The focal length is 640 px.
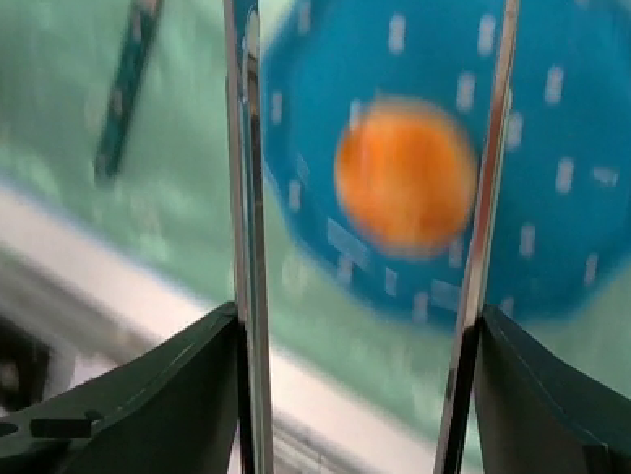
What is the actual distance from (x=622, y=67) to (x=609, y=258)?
0.277ft

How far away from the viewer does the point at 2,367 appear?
517 mm

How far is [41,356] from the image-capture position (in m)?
0.496

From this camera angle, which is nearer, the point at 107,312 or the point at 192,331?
the point at 192,331

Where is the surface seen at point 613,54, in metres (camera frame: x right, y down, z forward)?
(0.124, -0.076, 0.252)

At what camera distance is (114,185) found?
405mm

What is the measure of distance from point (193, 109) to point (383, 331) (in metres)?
0.162

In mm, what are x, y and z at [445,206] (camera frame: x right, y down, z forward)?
(58, -13, 279)

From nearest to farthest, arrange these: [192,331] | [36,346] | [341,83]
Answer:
[192,331] < [341,83] < [36,346]

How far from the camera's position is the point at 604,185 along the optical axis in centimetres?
27.2

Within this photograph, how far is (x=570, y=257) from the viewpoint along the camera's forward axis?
29.0cm

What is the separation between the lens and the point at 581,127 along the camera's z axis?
0.881 feet

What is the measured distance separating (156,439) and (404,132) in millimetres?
207

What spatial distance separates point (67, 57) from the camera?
0.386 metres

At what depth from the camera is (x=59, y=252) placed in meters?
0.454

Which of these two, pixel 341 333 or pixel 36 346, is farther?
pixel 36 346

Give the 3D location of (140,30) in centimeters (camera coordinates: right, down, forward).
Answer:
(-9.4, -11.1, 35.6)

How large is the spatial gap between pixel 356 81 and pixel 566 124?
3.98 inches

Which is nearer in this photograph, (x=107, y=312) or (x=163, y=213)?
(x=163, y=213)

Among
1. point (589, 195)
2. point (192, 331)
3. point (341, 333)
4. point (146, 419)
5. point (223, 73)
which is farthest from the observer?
point (341, 333)

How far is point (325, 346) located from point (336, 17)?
185 mm

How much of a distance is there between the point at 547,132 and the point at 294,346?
19.7 cm

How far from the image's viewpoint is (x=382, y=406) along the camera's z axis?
0.376 metres
